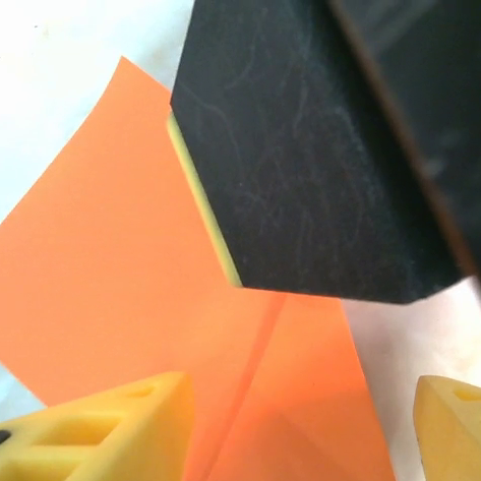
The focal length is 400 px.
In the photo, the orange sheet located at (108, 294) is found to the left of the gripper.
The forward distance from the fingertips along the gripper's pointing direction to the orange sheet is 4 cm.
